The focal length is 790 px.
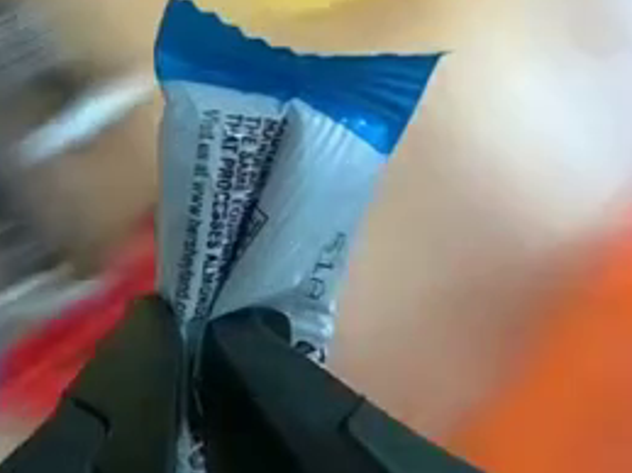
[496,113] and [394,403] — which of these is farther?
[496,113]

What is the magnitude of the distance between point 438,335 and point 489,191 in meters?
0.048

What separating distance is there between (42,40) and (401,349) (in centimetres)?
13.9

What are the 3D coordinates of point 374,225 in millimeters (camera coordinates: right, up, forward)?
(16, 3, 244)

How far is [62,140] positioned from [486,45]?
14.0 centimetres

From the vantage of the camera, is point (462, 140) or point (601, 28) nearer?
point (462, 140)

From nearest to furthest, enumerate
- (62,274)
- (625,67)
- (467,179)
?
(62,274) < (467,179) < (625,67)

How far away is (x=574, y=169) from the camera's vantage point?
0.878 feet

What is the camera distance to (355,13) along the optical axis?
0.261 meters

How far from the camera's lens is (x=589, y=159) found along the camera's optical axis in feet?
0.886

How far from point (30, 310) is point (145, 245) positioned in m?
0.034

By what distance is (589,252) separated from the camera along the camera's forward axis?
0.261m

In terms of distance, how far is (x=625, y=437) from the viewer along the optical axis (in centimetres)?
24.6

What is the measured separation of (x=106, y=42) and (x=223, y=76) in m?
0.151

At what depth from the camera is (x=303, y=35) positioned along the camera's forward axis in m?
0.254

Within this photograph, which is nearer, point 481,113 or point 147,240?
point 147,240

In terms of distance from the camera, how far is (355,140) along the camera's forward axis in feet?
0.338

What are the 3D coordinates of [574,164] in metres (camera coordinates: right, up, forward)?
(0.077, 0.023, 0.268)

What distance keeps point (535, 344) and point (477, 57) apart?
3.60 inches

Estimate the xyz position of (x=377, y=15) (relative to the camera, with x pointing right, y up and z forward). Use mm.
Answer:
(18, 71, 264)

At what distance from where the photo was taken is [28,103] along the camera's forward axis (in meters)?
0.215

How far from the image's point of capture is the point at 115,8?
239 millimetres

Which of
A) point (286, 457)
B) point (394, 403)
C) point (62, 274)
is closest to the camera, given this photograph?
point (286, 457)
